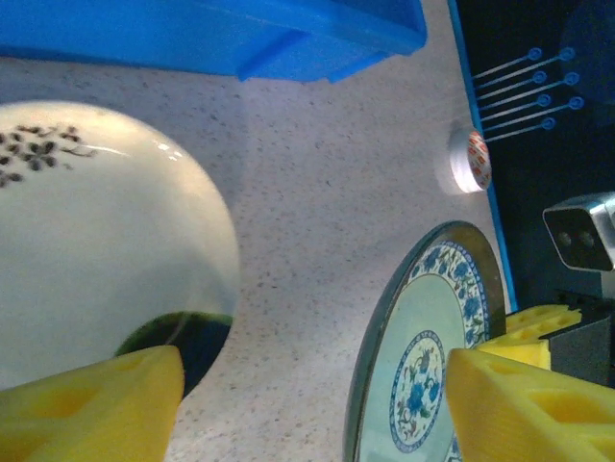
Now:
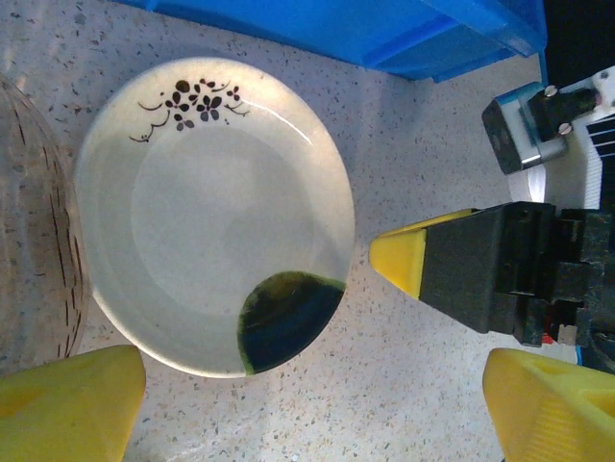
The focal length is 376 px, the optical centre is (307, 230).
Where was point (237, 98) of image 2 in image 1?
[76, 139]
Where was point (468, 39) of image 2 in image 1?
[339, 45]
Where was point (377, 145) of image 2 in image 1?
[268, 159]
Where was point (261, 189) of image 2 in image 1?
[124, 232]
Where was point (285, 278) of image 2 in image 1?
[164, 322]
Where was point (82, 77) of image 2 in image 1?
out of view
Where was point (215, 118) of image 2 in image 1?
[51, 165]
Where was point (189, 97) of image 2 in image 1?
[7, 148]
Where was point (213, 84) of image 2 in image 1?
[38, 129]
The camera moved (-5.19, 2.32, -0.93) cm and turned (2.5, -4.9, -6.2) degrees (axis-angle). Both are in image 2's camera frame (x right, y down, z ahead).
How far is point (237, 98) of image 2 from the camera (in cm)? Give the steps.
Same point in image 1: (76, 139)
Lens distortion: small
Corrected for the turn = (76, 139) rotated by (-2.5, 4.9, 6.2) degrees = (130, 139)
Shift in x = 130 − 237 = -107 px
Pixels from centre = 130 − 307 = -177 px
Depth = (focal length × move right − pixels from centre × move ahead) ÷ shift = (376 × (-5.19) − (-177) × (-0.93)) ÷ (-107) = (-1951.44 − 164.61) ÷ (-107) = -2116.05 ÷ (-107) = 19.8 cm
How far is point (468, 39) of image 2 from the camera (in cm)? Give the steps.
Same point in image 1: (339, 45)
Lens distortion: small
Corrected for the turn = (339, 45) rotated by (-2.5, 4.9, 6.2) degrees = (390, 69)
Shift in x = 390 − 468 = -78 px
Pixels from centre = 390 − 307 = 83 px
Depth = (focal length × move right − pixels from centre × move ahead) ÷ shift = (376 × (-5.19) − 83 × (-0.93)) ÷ (-78) = (-1951.44 − (-77.19)) ÷ (-78) = -1874.25 ÷ (-78) = 24.0 cm
